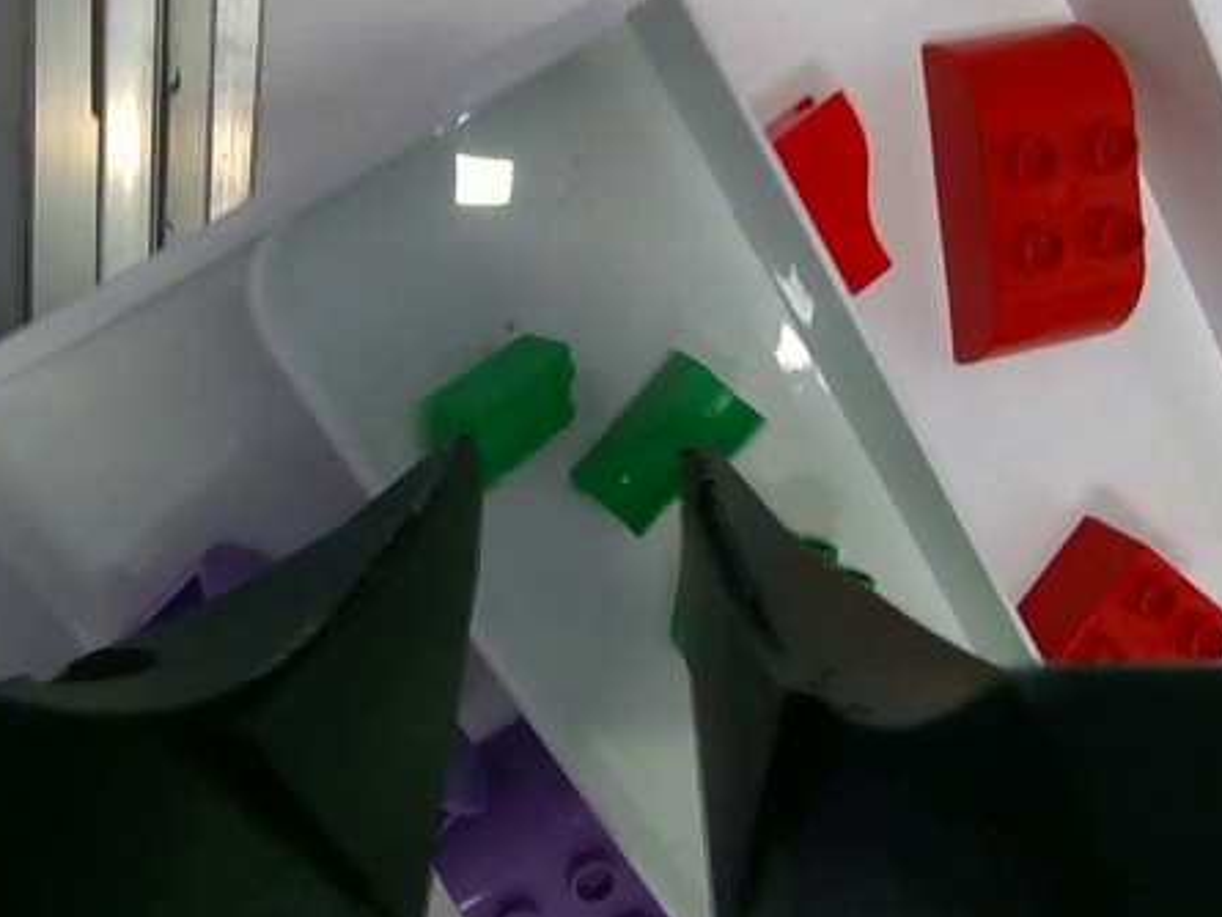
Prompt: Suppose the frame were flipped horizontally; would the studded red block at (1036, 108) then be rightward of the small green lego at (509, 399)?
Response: No

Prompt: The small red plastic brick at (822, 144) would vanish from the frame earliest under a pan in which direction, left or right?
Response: Left

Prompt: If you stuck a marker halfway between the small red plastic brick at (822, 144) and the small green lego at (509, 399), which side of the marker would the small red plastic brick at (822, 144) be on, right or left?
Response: Right

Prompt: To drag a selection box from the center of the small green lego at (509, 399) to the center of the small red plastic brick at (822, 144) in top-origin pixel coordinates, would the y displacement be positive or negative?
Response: Negative

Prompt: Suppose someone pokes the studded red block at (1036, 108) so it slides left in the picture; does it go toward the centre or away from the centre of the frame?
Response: Toward the centre

